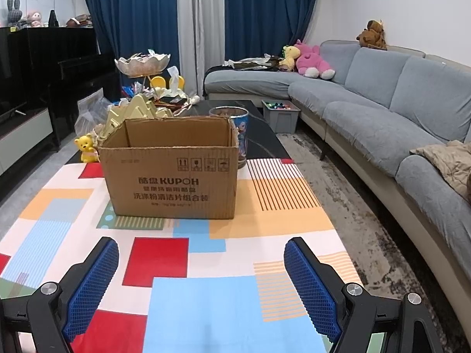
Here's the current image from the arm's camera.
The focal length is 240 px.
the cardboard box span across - 23 centimetres
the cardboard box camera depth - 39 centimetres
